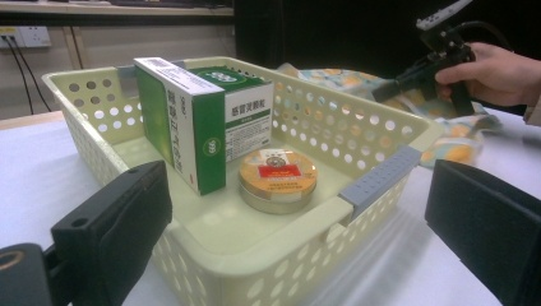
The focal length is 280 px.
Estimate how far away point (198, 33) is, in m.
1.59
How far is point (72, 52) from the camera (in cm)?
121.2
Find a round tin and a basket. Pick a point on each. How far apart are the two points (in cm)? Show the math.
Round tin: pixel (278, 171), depth ~ 24.6 cm
Basket: pixel (239, 256), depth ~ 9.6 cm
Difference across the image ~ 2.7 cm
Depth difference = 24.6 - 9.6 = 15.0 cm
Total distance = sqrt(difference across the image**2 + depth difference**2) = sqrt(2.7**2 + 15.0**2) = 15.2 cm
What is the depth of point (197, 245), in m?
0.10
